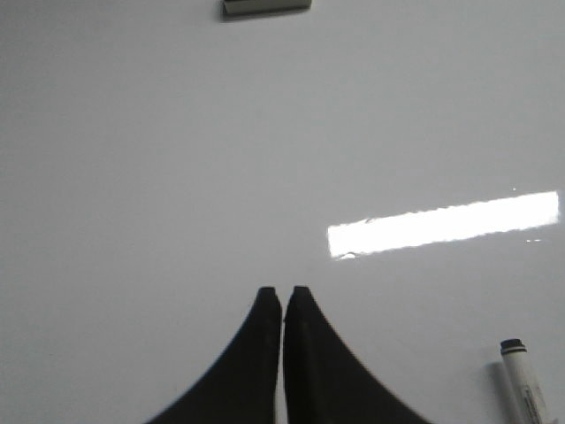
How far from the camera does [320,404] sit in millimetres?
67

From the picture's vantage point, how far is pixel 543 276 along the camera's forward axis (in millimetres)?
324

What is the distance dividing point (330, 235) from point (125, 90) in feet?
0.885

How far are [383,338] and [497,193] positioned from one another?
157mm

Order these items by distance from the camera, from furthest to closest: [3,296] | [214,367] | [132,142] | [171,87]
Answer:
1. [171,87]
2. [132,142]
3. [3,296]
4. [214,367]

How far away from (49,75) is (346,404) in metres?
0.519

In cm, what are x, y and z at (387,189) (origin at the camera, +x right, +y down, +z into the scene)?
(9.0, -1.9, 37.3)

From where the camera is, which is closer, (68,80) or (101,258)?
(101,258)

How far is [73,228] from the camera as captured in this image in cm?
38.2

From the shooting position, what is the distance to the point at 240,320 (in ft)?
1.080

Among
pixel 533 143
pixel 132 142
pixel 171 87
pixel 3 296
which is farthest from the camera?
pixel 171 87

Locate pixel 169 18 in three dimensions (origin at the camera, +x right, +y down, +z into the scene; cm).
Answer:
(-13.4, -22.9, 51.2)

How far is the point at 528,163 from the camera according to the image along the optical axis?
0.374 metres

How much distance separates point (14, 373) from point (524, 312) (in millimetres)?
370

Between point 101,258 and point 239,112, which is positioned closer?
point 101,258

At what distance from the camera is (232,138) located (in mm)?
414

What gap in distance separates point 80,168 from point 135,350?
18.6cm

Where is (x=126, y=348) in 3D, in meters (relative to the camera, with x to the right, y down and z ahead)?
(-0.114, 0.100, 0.328)

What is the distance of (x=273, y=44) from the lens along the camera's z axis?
472mm

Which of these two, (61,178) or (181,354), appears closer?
(181,354)

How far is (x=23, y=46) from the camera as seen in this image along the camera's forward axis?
50.7 centimetres

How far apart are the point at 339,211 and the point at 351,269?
0.052 meters

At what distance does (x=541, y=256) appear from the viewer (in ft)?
1.090
